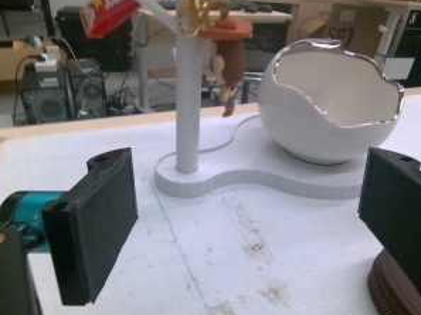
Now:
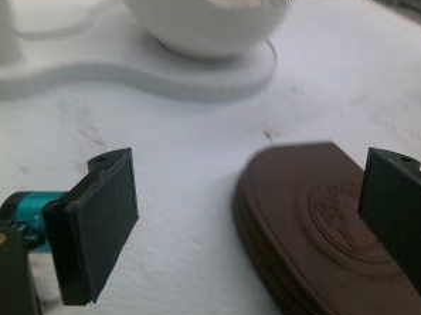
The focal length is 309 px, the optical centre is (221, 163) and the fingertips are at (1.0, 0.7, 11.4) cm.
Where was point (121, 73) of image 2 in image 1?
[262, 176]
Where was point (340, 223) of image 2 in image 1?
out of view
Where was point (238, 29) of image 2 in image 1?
[348, 139]
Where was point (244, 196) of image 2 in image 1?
[383, 277]
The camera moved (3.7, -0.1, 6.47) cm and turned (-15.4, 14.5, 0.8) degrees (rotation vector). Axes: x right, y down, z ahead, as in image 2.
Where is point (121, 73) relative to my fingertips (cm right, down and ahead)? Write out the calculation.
Match in image 1: (262, 176)
Lens distortion: small
Without the rotation = (262, 176) rotated by (15.4, -14.5, -0.8) degrees = (183, 91)
Parallax in x = 183 - 121 = 62 px
Pixels from centre = 183 - 221 = -38 px
Depth = (focal length * move right - pixels from centre * move ahead) / parallax = (309 * 3.7 - (-38) * 6.47) / 62 = (1143.3 - (-245.86)) / 62 = 1389.16 / 62 = 22.4 cm
Right of the camera = (x - centre x) * depth / focal length = (121 - 221) * 22.4 / 309 = -7.2 cm
Down from the camera = (y - centre y) * depth / focal length = (73 - 163) * 22.4 / 309 = -6.5 cm
Offset = (right, down, depth) - fingertips = (-7.2, -6.5, 22.4) - (1.0, 0.7, 11.4) = (-8.2, -7.2, 11.0) cm
Between the fingers? no
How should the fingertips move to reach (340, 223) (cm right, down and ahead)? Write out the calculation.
Match in image 1: out of view, so can't triangulate
Estimated depth ≈ 14.8 cm
Right of the camera = (x - centre x) * depth / focal length = (340 - 221) * 14.8 / 309 = 5.7 cm
Down from the camera = (y - centre y) * depth / focal length = (223 - 163) * 14.8 / 309 = 2.9 cm
Offset = (right, down, depth) - fingertips = (5.7, 2.9, 14.8) - (1.0, 0.7, 11.4) = (4.7, 2.2, 3.4) cm
Between the fingers? no
